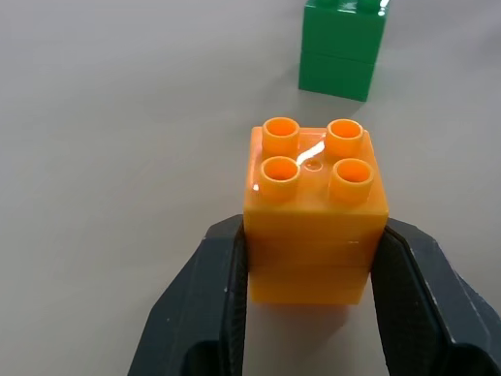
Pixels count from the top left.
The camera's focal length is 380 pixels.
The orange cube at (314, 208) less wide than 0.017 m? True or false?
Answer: False.
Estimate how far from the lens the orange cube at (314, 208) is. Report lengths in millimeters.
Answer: Approximately 85 mm.
